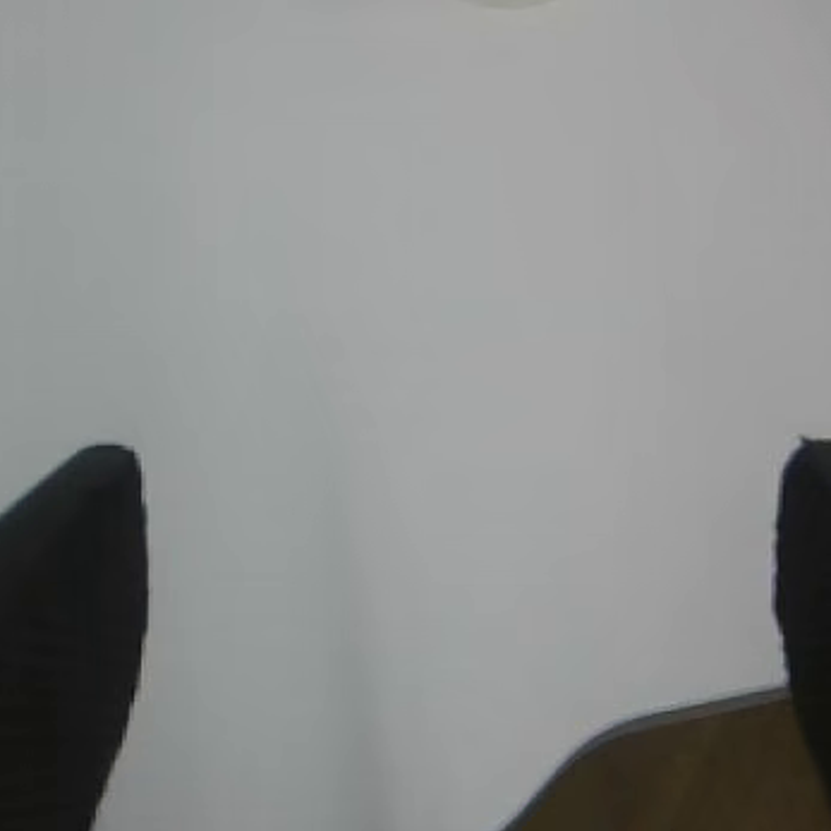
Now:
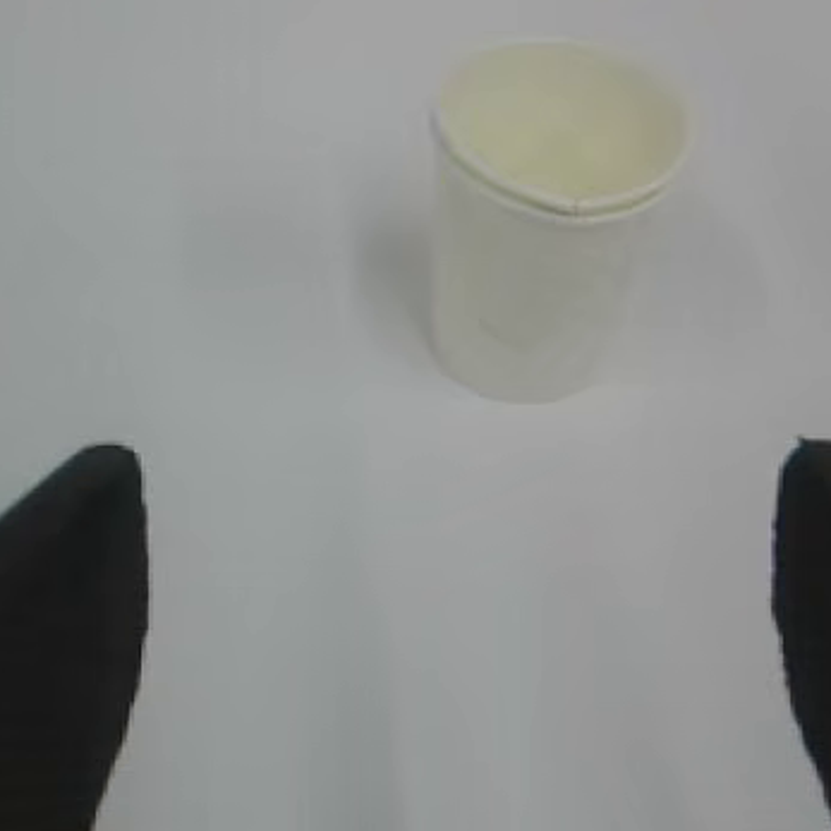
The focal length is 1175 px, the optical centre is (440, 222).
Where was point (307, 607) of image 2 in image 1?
[387, 126]
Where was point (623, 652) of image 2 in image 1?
[581, 137]
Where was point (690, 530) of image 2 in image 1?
[626, 69]
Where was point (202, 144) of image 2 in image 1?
out of view
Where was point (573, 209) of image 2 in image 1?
out of view
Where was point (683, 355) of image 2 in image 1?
out of view
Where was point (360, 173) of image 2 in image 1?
out of view
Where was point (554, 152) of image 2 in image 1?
out of view
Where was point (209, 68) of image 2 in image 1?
out of view
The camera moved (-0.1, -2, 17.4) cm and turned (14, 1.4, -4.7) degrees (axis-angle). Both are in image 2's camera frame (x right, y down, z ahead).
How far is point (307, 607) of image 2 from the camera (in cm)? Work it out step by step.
Match in image 1: (387, 126)
Lens distortion: small
With the camera's turn undone = (387, 126) rotated by (-14, -1.4, 4.7) degrees = (354, 409)
Disparity in y = 409 - 607 = -198 px
Pixels from centre = 409 - 222 = 187 px
Depth = (focal length * move down - pixels from centre * move ahead) / disparity = (1175 * (-2) - 187 * 17.4) / (-198) = (-2350 - 3253.8) / (-198) = -5603.8 / (-198) = 28.3 cm
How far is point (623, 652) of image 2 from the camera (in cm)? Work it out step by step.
Match in image 1: (581, 137)
Lens distortion: small
With the camera's turn undone = (581, 137) rotated by (-14, -1.4, 4.7) degrees = (548, 437)
Disparity in y = 437 - 652 = -215 px
Pixels from centre = 437 - 222 = 215 px
Depth = (focal length * move down - pixels from centre * move ahead) / disparity = (1175 * (-2) - 215 * 17.4) / (-215) = (-2350 - 3741) / (-215) = -6091 / (-215) = 28.3 cm
